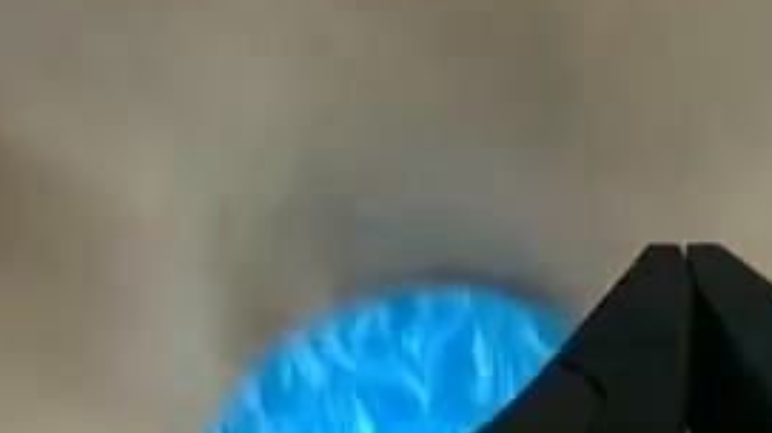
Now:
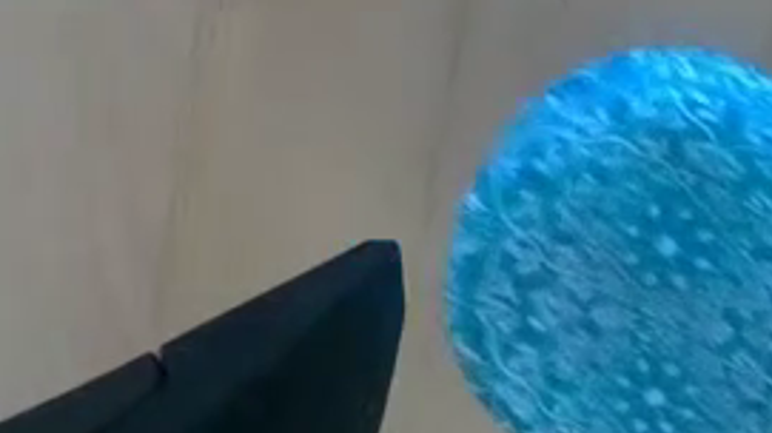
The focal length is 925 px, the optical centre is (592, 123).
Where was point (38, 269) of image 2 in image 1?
out of view
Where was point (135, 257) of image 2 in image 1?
out of view
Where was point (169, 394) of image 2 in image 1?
on the gripper
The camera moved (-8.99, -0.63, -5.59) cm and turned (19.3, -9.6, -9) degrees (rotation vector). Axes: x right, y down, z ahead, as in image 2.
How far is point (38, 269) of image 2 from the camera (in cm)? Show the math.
Match in image 1: out of view, so can't triangulate
Depth by eye ≈ 17.3 cm
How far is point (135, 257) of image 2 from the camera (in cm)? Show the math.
Match in image 1: out of view, so can't triangulate
Depth by eye ≈ 17.0 cm
